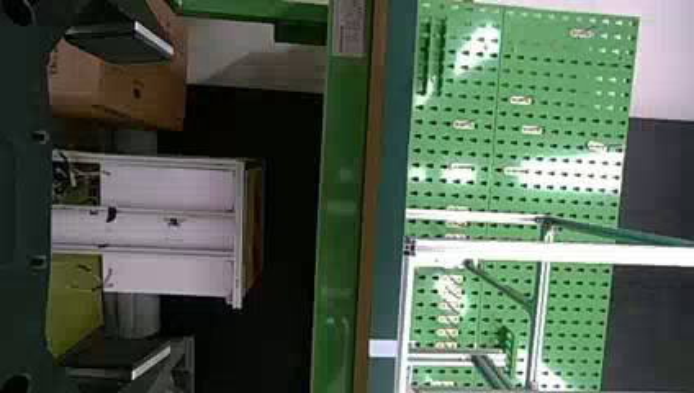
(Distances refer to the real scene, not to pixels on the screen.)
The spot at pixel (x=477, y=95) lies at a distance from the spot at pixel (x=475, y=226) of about 0.46 m.
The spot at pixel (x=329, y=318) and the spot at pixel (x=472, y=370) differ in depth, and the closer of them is the spot at pixel (x=329, y=318).
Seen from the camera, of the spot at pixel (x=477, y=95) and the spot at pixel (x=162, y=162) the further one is the spot at pixel (x=477, y=95).
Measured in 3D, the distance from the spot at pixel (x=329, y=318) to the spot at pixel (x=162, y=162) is 0.58 m.
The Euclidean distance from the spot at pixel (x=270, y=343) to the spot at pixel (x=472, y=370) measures 0.75 m.
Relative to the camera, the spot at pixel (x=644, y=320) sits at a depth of 1.39 m.
